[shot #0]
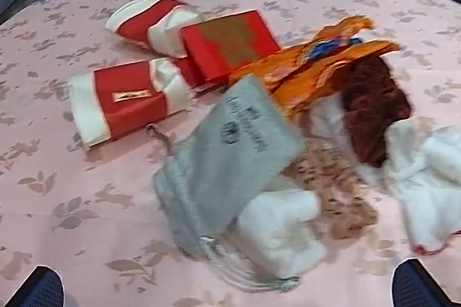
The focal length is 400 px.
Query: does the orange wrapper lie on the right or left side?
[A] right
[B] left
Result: A
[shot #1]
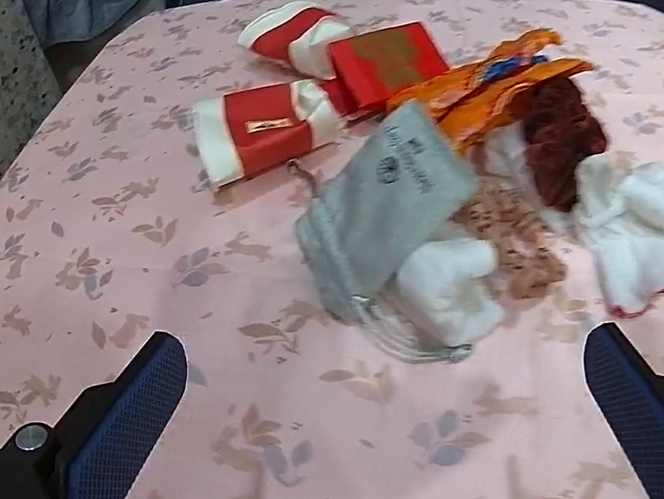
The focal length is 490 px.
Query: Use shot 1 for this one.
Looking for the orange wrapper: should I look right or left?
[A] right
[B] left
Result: A
